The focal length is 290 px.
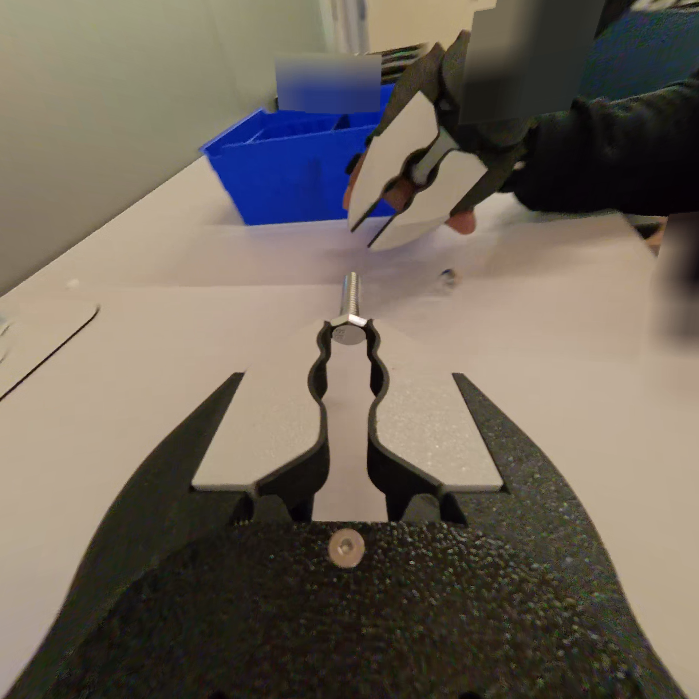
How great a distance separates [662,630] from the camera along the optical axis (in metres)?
0.12

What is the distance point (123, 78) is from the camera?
0.55 m

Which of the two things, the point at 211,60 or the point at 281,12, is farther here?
the point at 281,12

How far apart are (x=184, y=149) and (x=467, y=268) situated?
0.75m

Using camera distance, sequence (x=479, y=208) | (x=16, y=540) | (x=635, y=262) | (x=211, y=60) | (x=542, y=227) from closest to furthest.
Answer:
(x=16, y=540)
(x=635, y=262)
(x=542, y=227)
(x=479, y=208)
(x=211, y=60)

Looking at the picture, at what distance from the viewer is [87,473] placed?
0.20 meters

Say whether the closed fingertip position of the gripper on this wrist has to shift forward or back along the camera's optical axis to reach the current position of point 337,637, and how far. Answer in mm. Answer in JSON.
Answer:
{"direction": "back", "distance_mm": 103}

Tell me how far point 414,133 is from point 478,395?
0.572 feet

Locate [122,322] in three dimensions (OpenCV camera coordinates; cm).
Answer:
(-24.5, -3.0, 31.6)

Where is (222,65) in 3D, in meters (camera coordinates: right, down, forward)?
(-0.344, -0.771, 0.796)

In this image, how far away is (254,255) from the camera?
0.37 m

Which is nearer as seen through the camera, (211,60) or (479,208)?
(479,208)

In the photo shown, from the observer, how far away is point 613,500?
0.15 meters

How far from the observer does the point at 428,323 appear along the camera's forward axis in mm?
246

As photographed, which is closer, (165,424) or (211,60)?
(165,424)

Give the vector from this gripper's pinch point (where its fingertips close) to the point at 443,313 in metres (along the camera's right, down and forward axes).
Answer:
(0.081, -0.021, 0.107)

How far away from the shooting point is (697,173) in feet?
0.90

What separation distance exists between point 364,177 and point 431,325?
122 millimetres

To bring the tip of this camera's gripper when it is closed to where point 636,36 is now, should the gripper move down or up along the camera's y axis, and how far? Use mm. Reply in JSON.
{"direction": "up", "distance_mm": 550}

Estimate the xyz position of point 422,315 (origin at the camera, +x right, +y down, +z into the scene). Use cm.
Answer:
(6.3, -3.0, 25.4)

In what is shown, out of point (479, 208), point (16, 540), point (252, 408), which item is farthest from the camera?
point (479, 208)

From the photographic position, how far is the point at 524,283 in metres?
0.26

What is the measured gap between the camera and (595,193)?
0.30 meters

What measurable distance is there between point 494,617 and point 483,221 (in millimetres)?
372

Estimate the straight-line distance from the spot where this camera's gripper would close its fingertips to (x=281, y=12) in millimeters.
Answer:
1558

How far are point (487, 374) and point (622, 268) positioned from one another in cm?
17.2

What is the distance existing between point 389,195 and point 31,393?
357 mm
